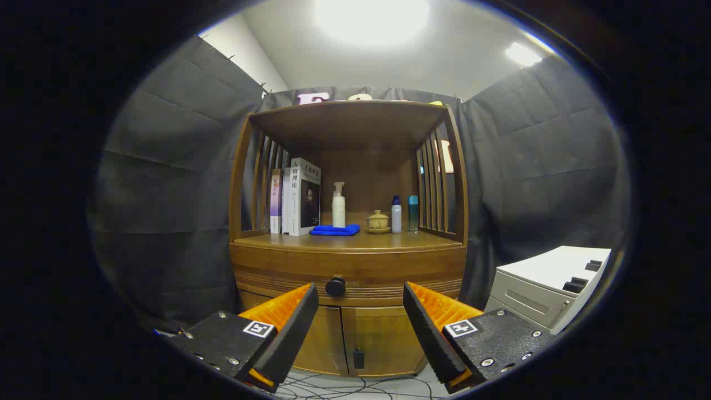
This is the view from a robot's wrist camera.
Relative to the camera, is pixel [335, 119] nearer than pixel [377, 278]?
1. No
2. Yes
1
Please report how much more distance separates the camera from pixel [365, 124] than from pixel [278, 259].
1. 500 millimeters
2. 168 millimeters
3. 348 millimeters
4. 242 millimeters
2
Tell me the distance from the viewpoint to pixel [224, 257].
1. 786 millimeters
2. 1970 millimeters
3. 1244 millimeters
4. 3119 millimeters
1
